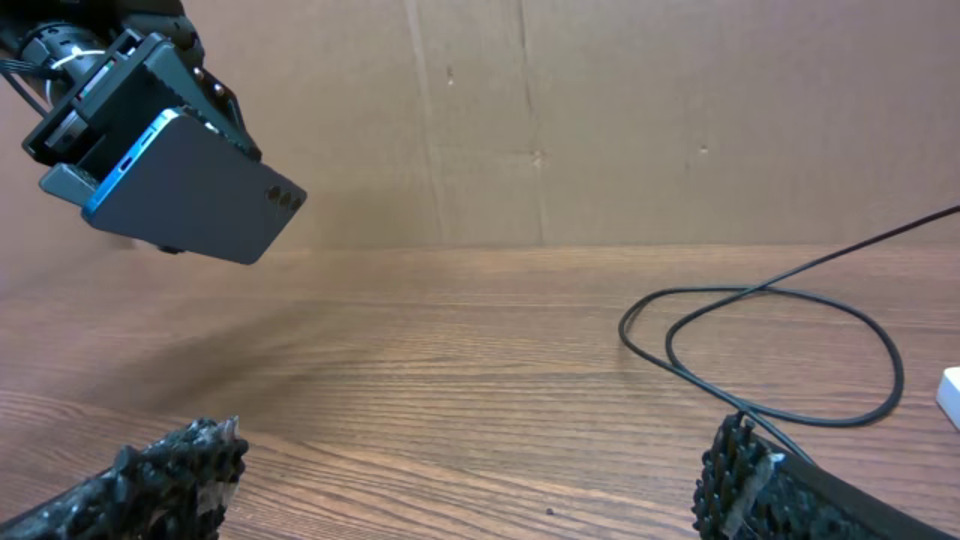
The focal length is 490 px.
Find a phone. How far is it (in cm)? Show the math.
Position in the image: (188, 197)
Opposite edges: (163, 247), (233, 146)
Apparent span = √((233 − 163)² + (247 − 146)²) = 123 px
Physical span ≈ 7.5 cm
Depth = focal length × physical span / apparent span = 490 × 7.5 / 123 = 29.9 cm
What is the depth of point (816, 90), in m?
0.484
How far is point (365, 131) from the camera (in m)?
0.683
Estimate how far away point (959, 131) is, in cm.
46.0
